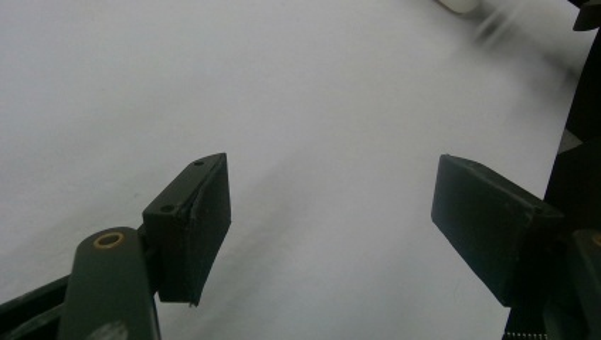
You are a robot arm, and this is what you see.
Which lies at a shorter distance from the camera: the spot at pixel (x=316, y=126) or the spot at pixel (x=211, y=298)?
spot at pixel (x=211, y=298)
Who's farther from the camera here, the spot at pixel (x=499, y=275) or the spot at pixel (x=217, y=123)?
spot at pixel (x=217, y=123)
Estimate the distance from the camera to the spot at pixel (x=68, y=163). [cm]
14.1
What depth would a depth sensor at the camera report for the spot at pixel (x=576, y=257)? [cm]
6.1
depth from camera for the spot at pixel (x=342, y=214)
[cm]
16.9
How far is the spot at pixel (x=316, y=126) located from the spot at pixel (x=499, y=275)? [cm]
13.5
